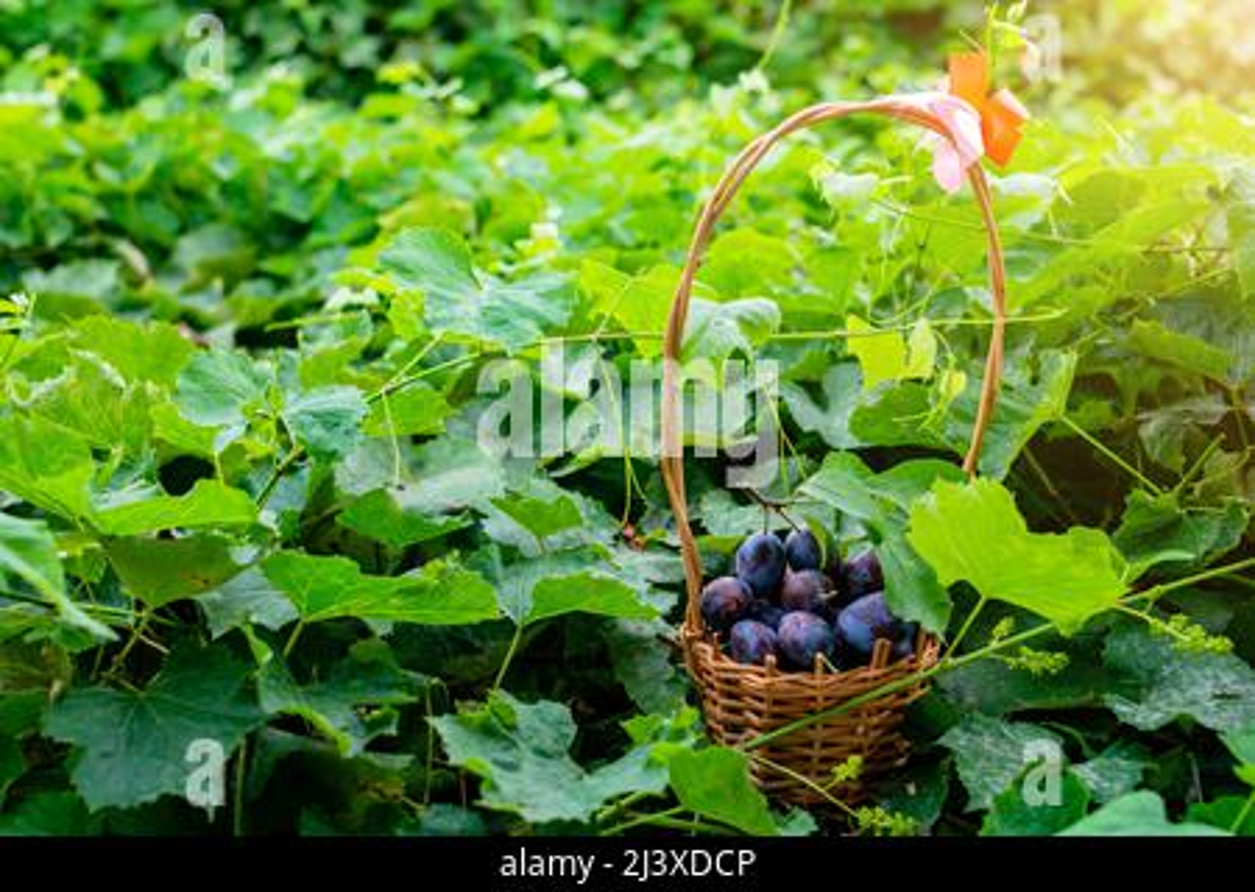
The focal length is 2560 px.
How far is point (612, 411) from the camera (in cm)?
189.0
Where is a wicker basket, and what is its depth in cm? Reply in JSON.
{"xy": [807, 689], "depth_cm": 158.1}
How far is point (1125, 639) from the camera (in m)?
1.705
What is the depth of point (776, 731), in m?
1.596
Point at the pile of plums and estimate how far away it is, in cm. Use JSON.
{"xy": [801, 606], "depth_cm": 164.1}
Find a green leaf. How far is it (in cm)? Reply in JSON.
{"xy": [380, 592], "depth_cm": 156.4}
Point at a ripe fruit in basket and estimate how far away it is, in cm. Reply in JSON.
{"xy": [874, 625], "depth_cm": 160.6}
